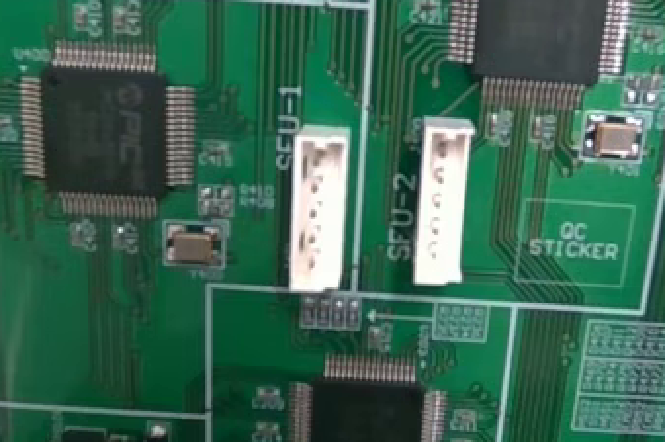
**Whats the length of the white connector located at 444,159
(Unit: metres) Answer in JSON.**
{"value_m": 0.013}

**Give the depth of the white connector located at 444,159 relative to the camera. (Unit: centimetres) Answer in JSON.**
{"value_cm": 6.0}

